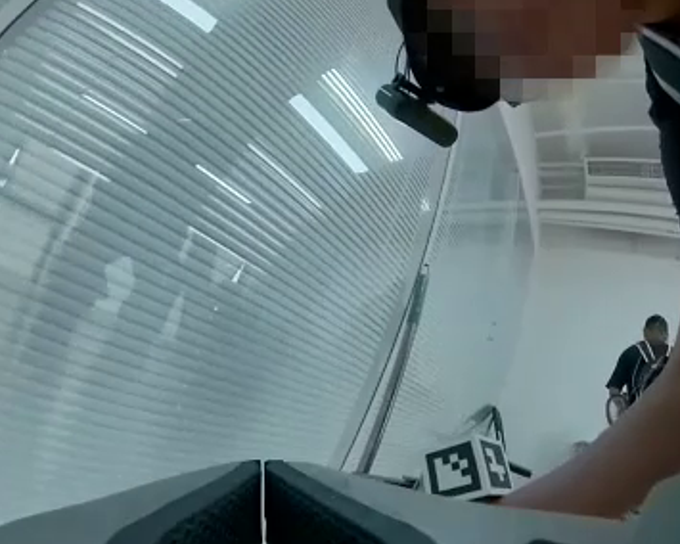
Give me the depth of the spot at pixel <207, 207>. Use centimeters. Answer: 45 cm.
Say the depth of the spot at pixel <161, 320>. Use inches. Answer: 16 in.
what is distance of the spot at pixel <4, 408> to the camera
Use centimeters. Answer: 20 cm.
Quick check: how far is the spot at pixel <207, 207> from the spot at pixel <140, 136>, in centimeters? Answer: 16 cm.
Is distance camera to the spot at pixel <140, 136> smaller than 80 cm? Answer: Yes.
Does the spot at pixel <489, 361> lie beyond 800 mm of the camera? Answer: Yes.
